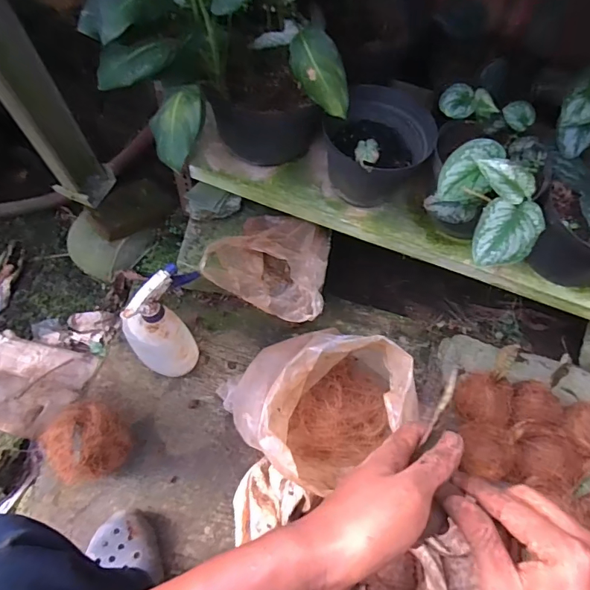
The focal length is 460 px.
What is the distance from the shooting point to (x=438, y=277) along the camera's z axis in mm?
965

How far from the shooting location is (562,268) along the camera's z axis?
664 millimetres

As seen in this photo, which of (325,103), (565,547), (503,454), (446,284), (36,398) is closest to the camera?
(565,547)

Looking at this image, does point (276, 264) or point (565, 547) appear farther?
point (276, 264)

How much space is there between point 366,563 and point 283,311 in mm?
496

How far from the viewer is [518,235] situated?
51.8 centimetres

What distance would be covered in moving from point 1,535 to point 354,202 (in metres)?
0.640

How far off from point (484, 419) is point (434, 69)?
56.8 centimetres

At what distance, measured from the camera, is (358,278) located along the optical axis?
3.248ft

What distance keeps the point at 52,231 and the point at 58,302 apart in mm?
179

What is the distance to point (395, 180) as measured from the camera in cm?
79.0

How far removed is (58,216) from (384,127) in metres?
0.732

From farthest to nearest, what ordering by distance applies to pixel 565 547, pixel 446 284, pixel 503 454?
pixel 446 284
pixel 503 454
pixel 565 547

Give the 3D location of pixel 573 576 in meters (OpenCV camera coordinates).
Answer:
(0.158, 0.160, 0.258)

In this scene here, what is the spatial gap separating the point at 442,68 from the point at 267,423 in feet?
2.084

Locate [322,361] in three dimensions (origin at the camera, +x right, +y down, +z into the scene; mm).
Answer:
(34, 83, 570)

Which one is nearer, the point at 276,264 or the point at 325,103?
the point at 325,103

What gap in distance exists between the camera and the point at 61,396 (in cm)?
78.0

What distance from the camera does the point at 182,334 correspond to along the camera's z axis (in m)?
0.685

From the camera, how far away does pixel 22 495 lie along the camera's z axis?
28.70 inches

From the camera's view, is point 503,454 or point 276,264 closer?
point 503,454

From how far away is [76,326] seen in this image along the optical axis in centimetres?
89.4

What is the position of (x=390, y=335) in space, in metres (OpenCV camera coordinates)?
(0.176, 0.074, 0.836)
